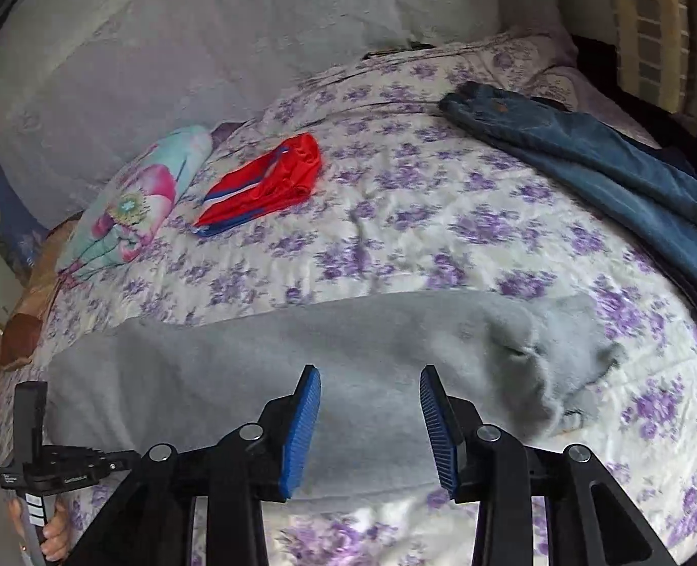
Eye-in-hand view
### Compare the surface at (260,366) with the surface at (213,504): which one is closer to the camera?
The surface at (213,504).

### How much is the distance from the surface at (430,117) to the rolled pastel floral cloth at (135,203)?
Approximately 61.3 centimetres.

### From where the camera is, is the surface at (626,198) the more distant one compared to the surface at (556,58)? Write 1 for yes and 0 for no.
0

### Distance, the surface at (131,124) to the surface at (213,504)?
Approximately 105.7 centimetres.

